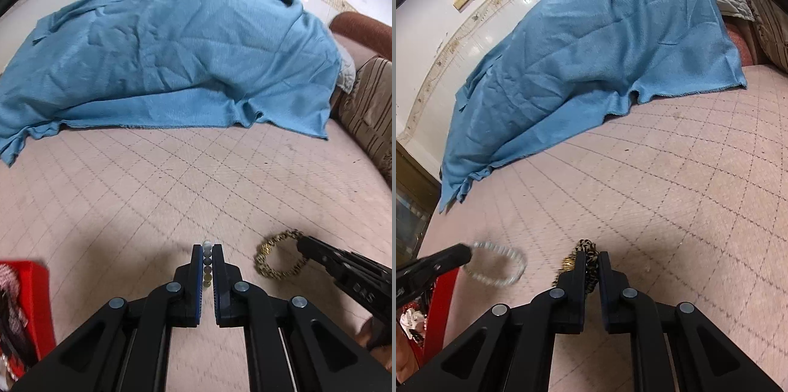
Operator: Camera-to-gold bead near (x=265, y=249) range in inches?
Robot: 7.8 in.
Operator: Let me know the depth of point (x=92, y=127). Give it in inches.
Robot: 12.2 in.
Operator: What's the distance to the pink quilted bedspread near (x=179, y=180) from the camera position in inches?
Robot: 9.7 in.
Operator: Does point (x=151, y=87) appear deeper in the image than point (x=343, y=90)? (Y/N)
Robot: N.
